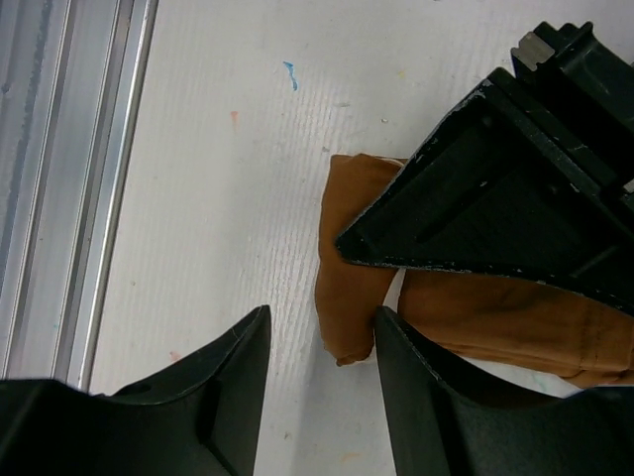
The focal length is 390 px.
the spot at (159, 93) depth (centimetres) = 20.9
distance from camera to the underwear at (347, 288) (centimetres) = 16.5
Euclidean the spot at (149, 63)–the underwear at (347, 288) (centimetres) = 16.4
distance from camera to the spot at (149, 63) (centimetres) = 21.1
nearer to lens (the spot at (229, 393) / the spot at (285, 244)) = spot at (229, 393)
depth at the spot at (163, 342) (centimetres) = 20.6
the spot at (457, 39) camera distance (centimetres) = 18.7
